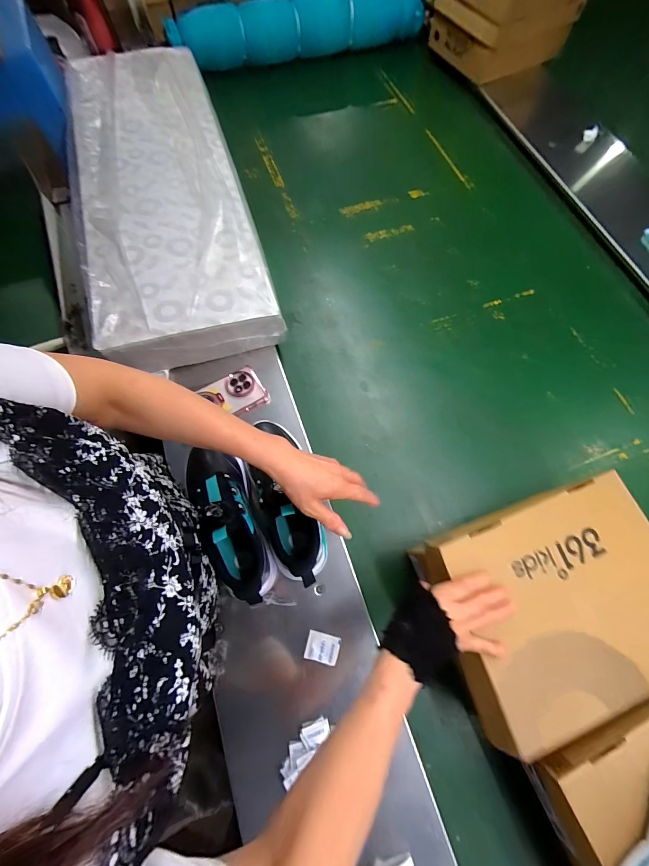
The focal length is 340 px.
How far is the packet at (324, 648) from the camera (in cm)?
47.3
